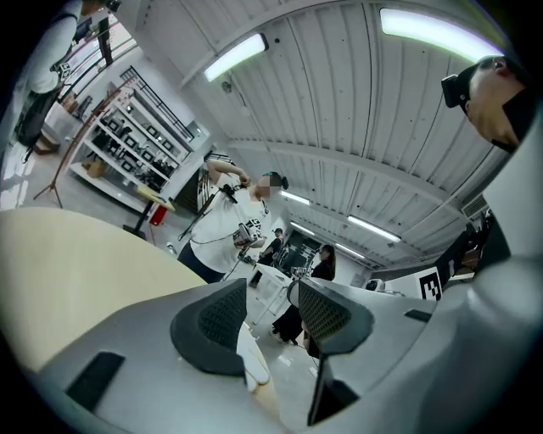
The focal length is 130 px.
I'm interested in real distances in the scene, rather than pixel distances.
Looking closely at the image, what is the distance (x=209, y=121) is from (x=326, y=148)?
2.97 meters

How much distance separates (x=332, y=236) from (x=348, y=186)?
10.597ft

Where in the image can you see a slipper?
[254, 367]

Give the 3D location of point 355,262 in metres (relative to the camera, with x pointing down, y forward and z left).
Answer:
(2.257, 5.255, -3.921)

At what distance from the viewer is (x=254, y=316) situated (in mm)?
1887

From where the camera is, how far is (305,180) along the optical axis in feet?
10.49

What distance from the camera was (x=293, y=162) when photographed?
282.5 cm

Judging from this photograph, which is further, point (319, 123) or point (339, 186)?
point (339, 186)

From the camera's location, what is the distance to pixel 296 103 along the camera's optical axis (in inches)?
59.84

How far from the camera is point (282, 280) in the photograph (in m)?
1.88

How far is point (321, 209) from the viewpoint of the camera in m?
3.81

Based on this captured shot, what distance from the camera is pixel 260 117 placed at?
2.11 meters

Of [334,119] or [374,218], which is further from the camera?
[374,218]

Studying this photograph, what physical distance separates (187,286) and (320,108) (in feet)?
7.56

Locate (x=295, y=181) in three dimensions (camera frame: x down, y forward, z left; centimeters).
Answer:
(-94.6, 352.8, -63.3)

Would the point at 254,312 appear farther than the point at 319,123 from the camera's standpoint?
Yes

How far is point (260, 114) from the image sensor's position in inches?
80.02

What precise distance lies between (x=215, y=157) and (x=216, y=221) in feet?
27.45
